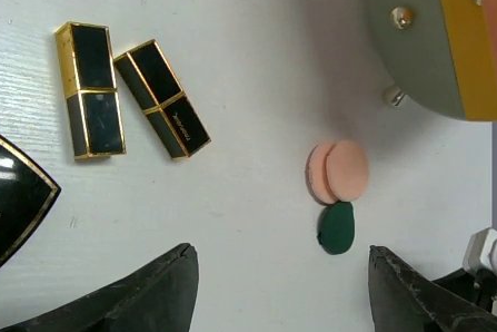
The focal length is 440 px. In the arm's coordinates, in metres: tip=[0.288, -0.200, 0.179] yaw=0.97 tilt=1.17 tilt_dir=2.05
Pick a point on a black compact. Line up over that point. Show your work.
Black compact: at (2, 195)
Going straight down, the gripper lands at: (85, 245)
Error right in the picture ≈ -0.048 m
Error up in the picture ≈ 0.026 m
Picture right, in the arm's axes = (cos(yaw), sin(yaw)) = (cos(0.97), sin(0.97)) = (0.565, 0.825)
Picture up, in the arm's axes = (-sin(yaw), cos(yaw)) = (-0.825, 0.565)
Move = error right × picture right + error up × picture up = -0.048 × (0.565, 0.825) + 0.026 × (-0.825, 0.565) = (-0.049, -0.025) m
Target = tip + move = (0.288, -0.200) + (-0.049, -0.025) = (0.239, -0.225) m
Distance to move = √((-0.049)² + (-0.025)²) = 0.055 m
Already lined up (within 0.02 m)? 0.055 ≥ 0.02, so no
